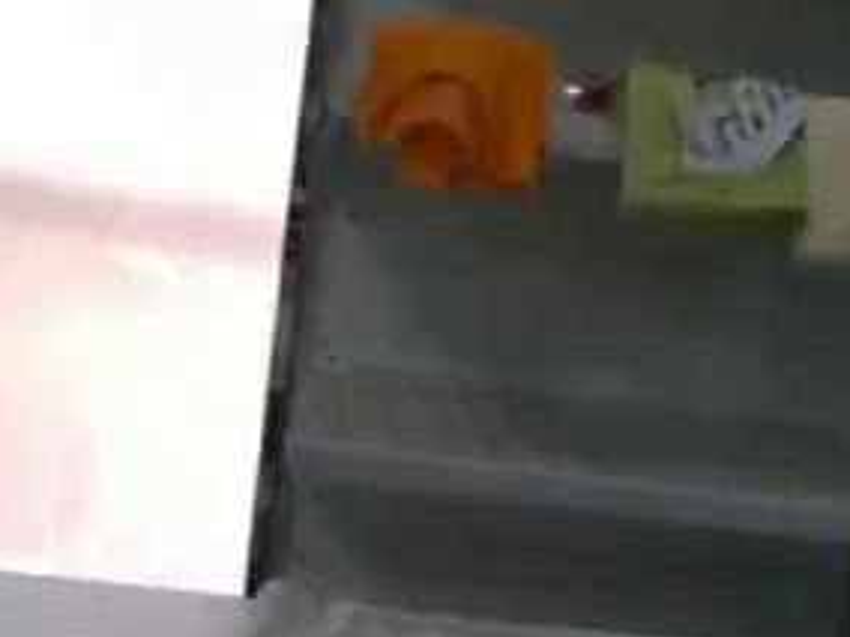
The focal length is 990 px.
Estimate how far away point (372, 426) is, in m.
1.145
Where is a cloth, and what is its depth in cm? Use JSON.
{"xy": [453, 106], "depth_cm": 93.1}
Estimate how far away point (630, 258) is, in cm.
137.1
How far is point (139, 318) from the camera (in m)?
1.561
